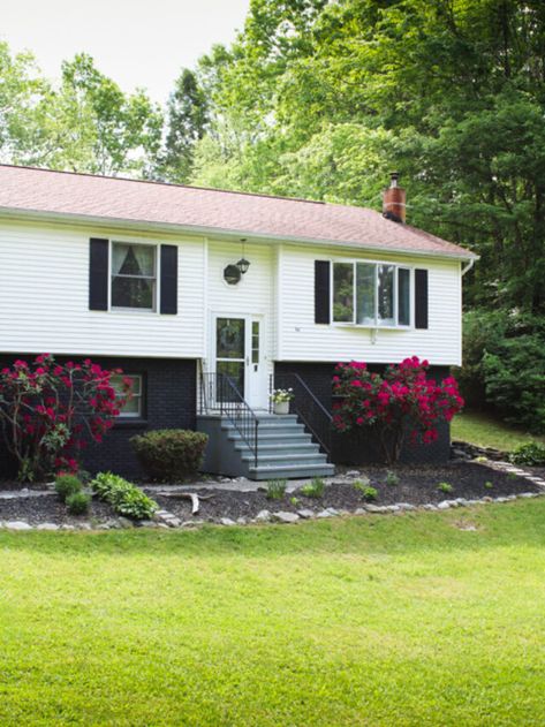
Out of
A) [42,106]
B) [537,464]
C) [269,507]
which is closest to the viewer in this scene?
[269,507]

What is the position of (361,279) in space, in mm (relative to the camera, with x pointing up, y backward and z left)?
(1697, -15797, -1790)

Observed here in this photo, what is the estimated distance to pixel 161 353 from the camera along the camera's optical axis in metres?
14.0

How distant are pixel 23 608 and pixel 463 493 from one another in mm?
8204

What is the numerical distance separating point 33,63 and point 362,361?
27.9 metres

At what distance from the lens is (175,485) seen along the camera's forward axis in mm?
12211

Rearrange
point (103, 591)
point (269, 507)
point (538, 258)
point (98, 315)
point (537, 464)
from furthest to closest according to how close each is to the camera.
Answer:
point (538, 258) → point (537, 464) → point (98, 315) → point (269, 507) → point (103, 591)

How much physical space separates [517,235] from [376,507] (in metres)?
14.0

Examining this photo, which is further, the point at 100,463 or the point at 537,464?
the point at 537,464

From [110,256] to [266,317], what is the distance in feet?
11.1

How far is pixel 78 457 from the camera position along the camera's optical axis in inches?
521

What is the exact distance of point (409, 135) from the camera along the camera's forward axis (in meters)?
22.7

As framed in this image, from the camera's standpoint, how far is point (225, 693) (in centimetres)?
479

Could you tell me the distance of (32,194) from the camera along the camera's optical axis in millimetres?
14062

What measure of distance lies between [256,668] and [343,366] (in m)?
10.4

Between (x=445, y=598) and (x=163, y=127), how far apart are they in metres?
38.0

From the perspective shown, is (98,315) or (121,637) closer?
(121,637)

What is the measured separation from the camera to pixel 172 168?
42500mm

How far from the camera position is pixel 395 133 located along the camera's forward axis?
2545 centimetres

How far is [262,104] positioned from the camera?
29.4 m

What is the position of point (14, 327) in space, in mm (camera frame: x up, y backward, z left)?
(589, -12914, 4256)

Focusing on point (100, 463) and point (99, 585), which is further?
point (100, 463)

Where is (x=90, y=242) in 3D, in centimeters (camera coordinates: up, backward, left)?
(209, -1355, 315)
